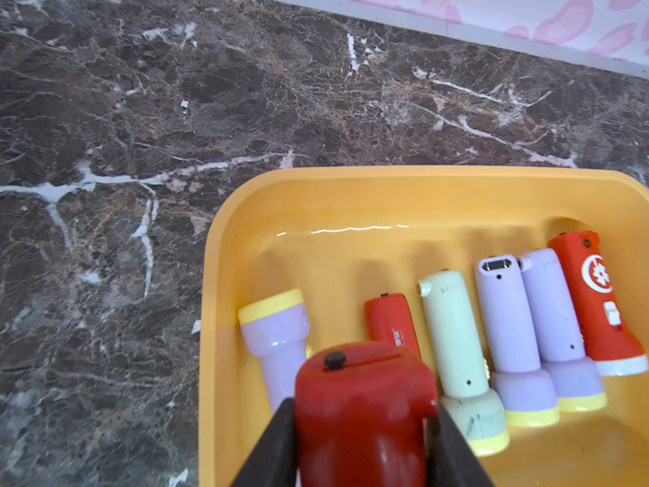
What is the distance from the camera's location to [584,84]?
1.074 feet

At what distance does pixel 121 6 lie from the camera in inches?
11.50

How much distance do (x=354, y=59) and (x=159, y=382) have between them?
0.306 m

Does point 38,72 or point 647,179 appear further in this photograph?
point 647,179

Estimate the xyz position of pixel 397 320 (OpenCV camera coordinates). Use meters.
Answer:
(0.054, 0.052, 0.224)

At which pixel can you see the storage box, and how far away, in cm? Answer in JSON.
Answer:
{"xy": [408, 174], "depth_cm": 20.8}

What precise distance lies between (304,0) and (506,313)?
0.335 meters

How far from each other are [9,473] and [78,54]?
0.287m

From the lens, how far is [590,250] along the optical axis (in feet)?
0.827

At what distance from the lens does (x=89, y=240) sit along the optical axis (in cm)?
25.5

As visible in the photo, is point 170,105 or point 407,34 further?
point 407,34

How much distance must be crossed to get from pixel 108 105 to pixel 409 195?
25.1 centimetres

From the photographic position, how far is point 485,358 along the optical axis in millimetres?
249

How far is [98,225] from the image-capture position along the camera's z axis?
258mm

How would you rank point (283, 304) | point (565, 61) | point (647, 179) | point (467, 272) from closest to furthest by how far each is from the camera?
point (283, 304) → point (467, 272) → point (647, 179) → point (565, 61)

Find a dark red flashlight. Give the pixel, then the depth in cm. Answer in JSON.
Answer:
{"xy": [363, 423], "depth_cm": 6.8}

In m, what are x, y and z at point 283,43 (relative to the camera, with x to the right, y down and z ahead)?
(-0.037, -0.177, 0.300)

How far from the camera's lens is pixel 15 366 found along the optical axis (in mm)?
238

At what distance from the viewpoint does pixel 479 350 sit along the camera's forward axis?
0.223 m
